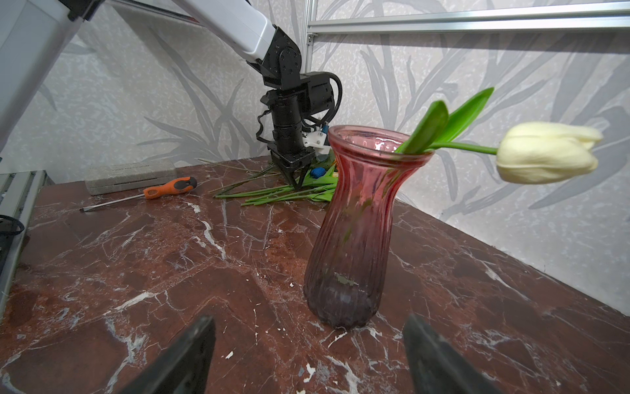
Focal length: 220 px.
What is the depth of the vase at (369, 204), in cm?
24.2
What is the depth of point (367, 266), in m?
0.236
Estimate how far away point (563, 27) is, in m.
0.355
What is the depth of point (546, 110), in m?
0.413
